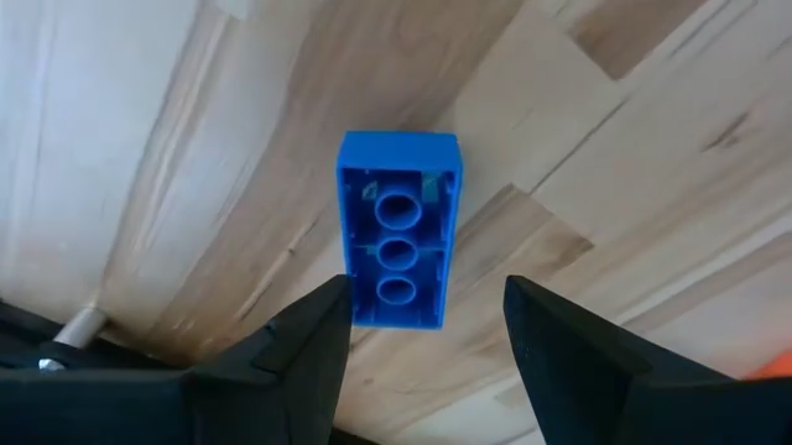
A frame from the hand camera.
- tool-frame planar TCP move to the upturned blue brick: left by 0.4 inches, then up by 0.6 inches
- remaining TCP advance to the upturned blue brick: 0.5 inches
